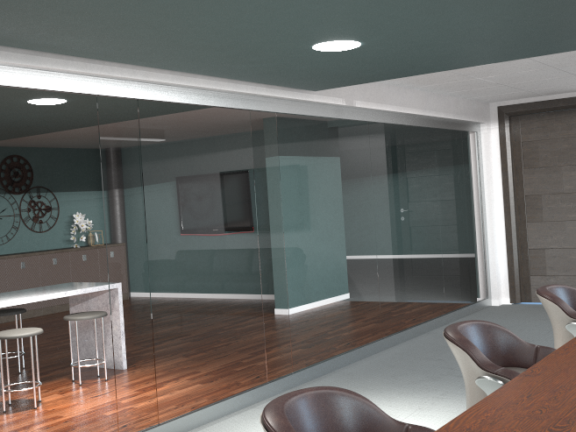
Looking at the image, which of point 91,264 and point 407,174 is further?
point 91,264

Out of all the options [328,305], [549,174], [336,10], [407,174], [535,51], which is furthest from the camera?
[549,174]

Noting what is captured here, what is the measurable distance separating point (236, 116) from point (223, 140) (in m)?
0.22

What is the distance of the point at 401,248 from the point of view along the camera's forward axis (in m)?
6.71

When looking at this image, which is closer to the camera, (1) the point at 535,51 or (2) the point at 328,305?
(1) the point at 535,51

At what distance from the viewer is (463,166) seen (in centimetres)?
791

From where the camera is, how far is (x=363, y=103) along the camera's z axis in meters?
6.11

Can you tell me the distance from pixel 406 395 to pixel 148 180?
6.85 ft

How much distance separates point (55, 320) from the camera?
31.7ft

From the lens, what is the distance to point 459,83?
6.69m

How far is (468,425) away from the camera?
72.5 inches

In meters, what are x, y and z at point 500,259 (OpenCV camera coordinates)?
(2.31, 0.48, 8.37)

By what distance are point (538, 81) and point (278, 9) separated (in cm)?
439

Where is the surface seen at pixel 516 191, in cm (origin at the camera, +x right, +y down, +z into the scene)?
(246, -26, 826)

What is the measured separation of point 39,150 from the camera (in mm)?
10756

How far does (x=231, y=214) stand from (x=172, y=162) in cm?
60

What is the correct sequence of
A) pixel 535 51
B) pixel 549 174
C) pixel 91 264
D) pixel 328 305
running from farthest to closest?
pixel 91 264 > pixel 549 174 > pixel 328 305 > pixel 535 51

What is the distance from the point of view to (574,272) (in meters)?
7.96

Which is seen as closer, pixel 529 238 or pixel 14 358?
pixel 14 358

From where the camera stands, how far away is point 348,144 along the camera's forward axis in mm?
6068

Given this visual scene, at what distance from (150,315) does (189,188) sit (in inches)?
30.7

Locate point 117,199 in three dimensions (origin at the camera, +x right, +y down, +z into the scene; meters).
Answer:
(-0.90, -0.09, 4.14)

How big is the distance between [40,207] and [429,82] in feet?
20.5
